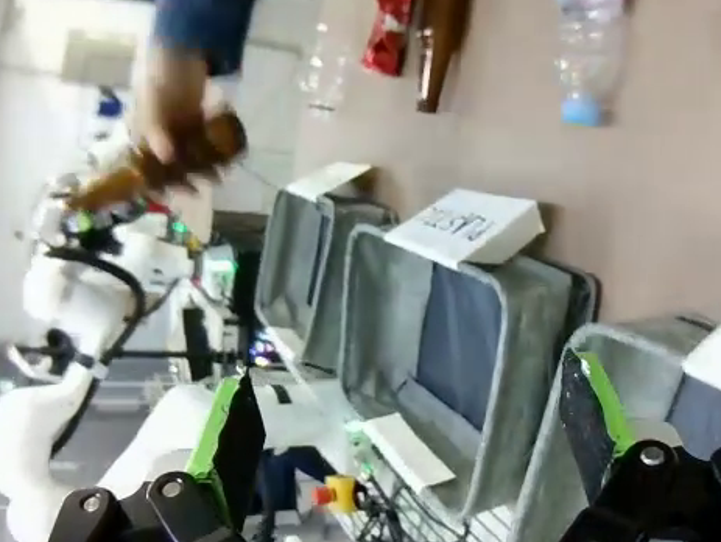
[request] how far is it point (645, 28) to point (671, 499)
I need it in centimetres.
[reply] That's roughly 42.4 centimetres.
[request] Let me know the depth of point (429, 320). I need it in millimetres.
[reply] About 649 millimetres from the camera.
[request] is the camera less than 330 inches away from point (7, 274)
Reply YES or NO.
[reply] YES.
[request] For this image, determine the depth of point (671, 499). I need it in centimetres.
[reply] It's roughly 8.9 centimetres from the lens.
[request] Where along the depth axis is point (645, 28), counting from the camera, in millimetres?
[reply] Estimated at 393 millimetres.
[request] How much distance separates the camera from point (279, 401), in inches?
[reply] Approximately 38.3 inches.
